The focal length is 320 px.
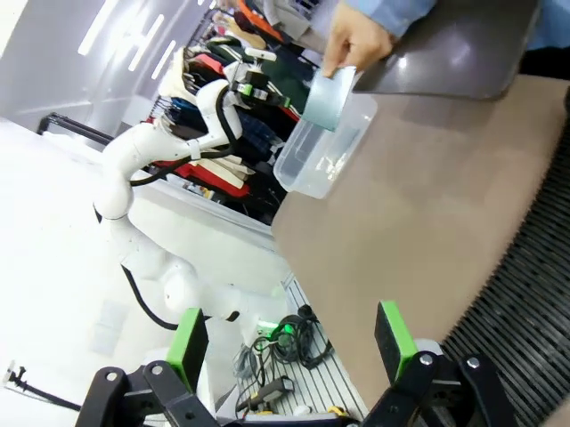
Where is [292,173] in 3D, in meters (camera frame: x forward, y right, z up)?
(0.901, 0.019, 0.128)

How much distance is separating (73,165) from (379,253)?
181.2 cm

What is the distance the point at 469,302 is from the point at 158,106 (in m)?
2.044

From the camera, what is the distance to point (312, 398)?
2.425ft

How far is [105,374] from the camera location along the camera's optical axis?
0.330ft

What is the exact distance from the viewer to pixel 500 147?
0.405 meters

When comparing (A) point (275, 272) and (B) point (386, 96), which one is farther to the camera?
(A) point (275, 272)

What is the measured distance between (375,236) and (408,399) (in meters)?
0.525

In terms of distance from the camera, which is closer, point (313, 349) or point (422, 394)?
point (422, 394)

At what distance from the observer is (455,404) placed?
9.6cm

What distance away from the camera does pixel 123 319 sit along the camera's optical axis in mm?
2087

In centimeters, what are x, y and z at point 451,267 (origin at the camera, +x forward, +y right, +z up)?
(41.7, 23.8, -6.9)

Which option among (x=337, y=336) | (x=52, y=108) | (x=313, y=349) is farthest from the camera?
(x=52, y=108)

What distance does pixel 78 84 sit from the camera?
9.085ft

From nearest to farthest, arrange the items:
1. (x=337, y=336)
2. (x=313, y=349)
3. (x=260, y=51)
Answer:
(x=337, y=336), (x=260, y=51), (x=313, y=349)

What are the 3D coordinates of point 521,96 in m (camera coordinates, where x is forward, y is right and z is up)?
(0.385, 0.372, 0.194)

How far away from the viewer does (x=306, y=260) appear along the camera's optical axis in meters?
0.782

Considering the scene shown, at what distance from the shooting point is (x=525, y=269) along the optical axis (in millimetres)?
295

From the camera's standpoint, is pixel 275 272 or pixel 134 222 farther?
pixel 275 272

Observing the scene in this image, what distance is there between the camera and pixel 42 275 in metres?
1.782

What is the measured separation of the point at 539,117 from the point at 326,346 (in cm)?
68.7

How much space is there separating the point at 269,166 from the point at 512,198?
189.6cm

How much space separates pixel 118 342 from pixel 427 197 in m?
2.452
